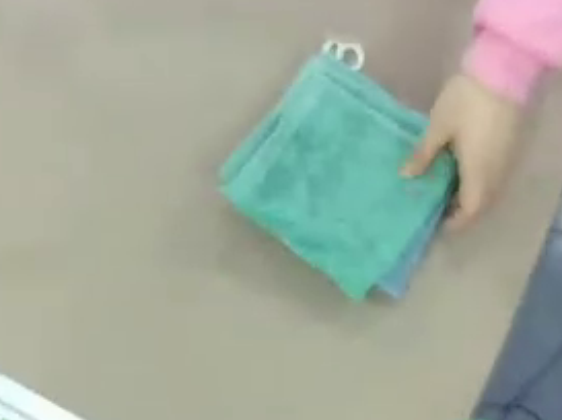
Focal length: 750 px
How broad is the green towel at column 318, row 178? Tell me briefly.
Looks like 178 millimeters.

